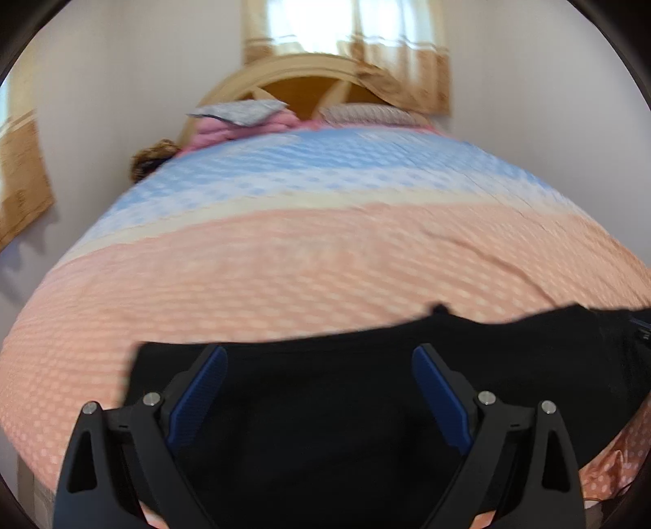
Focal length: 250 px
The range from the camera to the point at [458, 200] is 39.1 cm.
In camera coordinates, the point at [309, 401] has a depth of 14.4 cm.
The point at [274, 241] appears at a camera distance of 31.4 cm.
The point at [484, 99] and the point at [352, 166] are 182.2 cm apart.
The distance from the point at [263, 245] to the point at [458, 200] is 35.0 cm.
